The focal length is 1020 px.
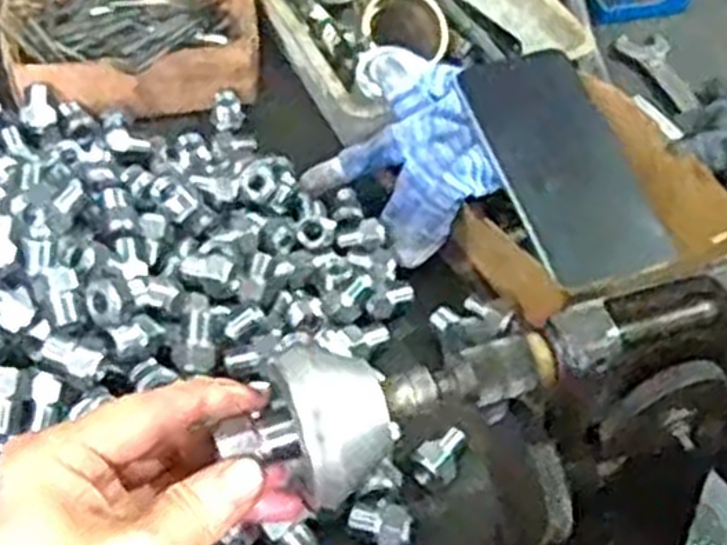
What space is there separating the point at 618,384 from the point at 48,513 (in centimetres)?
21.2

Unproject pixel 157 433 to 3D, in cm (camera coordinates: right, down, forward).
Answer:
(-6.6, 5.2, 32.5)

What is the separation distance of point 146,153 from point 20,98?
0.307 feet

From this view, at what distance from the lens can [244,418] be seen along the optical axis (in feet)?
1.113

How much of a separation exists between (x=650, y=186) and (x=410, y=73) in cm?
15.6

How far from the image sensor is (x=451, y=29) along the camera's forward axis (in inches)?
27.91

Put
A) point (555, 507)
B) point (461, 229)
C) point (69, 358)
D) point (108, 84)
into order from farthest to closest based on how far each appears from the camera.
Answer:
1. point (108, 84)
2. point (461, 229)
3. point (69, 358)
4. point (555, 507)

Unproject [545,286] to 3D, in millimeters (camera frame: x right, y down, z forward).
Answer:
(95, 7, 548)

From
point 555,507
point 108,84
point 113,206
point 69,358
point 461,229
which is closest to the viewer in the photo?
point 555,507

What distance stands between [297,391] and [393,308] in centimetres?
25.5

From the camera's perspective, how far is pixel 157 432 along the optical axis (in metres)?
0.325

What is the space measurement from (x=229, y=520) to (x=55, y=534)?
2.15 inches

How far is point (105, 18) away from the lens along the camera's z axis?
2.368ft

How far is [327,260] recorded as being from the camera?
0.592 m

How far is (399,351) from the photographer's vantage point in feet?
1.882

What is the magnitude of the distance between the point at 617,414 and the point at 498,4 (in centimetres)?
41.6

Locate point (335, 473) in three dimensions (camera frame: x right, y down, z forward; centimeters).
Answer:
(-0.9, 6.4, 32.5)

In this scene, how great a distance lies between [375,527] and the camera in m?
0.476

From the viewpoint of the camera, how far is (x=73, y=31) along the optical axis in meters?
0.711

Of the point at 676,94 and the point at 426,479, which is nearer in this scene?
the point at 426,479

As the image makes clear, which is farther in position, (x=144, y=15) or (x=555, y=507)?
(x=144, y=15)

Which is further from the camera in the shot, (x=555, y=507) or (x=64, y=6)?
(x=64, y=6)

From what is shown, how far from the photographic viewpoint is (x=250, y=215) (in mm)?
600
